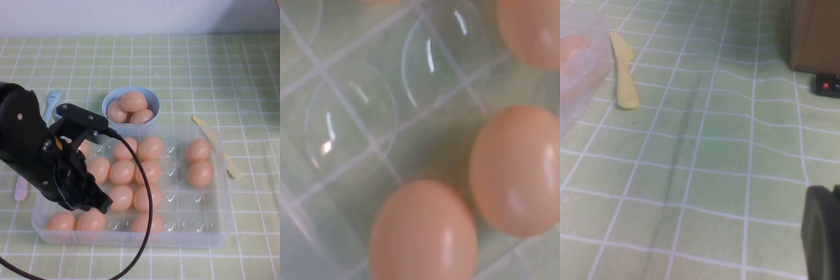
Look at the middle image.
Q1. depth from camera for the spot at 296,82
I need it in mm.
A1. 199

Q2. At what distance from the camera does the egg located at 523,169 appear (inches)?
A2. 6.6

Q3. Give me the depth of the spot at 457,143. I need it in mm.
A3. 206

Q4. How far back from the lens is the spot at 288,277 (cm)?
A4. 22.4

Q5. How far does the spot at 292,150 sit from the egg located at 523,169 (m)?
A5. 0.098

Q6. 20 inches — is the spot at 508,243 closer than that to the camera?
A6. yes

